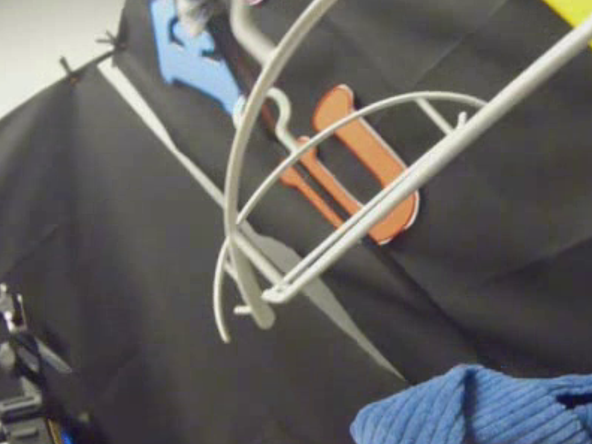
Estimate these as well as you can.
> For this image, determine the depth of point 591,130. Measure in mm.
I'd say 486 mm.
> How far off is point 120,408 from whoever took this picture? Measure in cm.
The camera is 97.9 cm from point 120,408.
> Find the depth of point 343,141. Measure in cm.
Depth: 71.3 cm.
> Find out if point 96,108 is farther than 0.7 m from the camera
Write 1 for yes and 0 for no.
1
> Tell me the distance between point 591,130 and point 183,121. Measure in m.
I get 0.745 m.
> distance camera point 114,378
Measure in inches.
I'd estimate 38.8 in.
